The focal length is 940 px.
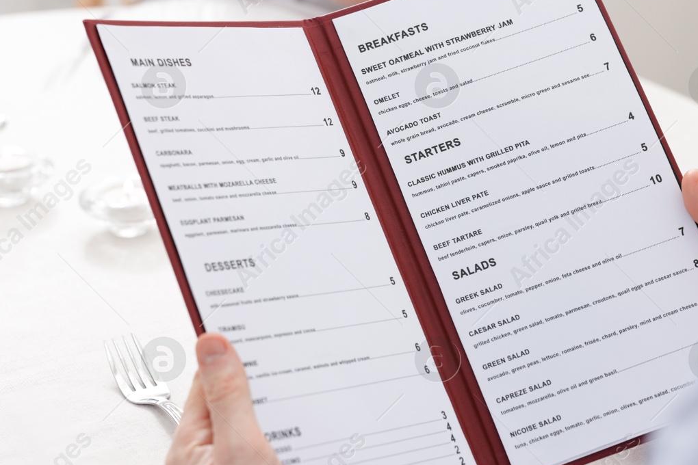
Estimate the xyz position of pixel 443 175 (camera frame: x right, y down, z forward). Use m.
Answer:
(0.07, -0.04, 0.69)

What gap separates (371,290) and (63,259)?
14.6 inches

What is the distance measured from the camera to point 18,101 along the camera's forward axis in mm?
1172

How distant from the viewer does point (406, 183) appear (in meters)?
0.69

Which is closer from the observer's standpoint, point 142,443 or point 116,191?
point 142,443

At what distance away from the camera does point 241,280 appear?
621mm

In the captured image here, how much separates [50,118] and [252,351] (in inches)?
25.5

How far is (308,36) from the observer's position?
70cm

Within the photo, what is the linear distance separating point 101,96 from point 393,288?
0.67 meters

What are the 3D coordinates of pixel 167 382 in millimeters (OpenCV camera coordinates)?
(-148, 123, 760)

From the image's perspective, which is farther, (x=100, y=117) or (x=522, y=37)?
(x=100, y=117)

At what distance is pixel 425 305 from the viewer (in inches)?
26.7

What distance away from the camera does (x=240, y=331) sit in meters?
0.61

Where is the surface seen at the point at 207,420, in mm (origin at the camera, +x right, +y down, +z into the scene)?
(-95, 126, 625)

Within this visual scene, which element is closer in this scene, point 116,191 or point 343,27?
point 343,27

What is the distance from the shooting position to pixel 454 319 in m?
0.68

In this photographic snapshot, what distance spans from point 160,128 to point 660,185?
38 centimetres

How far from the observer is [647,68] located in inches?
110

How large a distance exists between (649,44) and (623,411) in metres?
2.29

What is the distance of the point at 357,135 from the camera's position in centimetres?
69

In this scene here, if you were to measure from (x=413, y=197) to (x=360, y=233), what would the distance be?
0.05 metres
